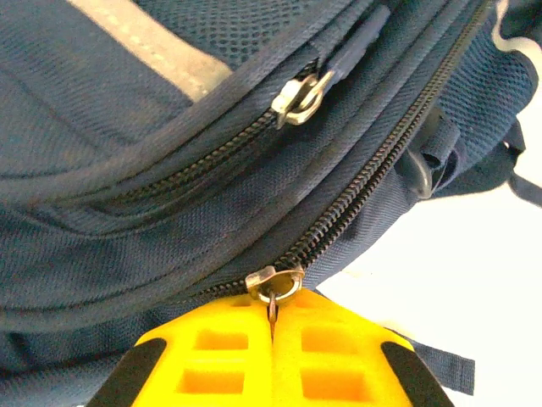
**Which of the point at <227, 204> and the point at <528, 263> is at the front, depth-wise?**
The point at <227, 204>

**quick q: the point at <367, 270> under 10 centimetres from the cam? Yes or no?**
No

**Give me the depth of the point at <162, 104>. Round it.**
8 centimetres

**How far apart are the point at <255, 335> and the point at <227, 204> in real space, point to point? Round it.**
4 centimetres

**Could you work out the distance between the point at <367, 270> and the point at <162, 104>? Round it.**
20 centimetres

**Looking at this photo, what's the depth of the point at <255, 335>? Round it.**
7 centimetres

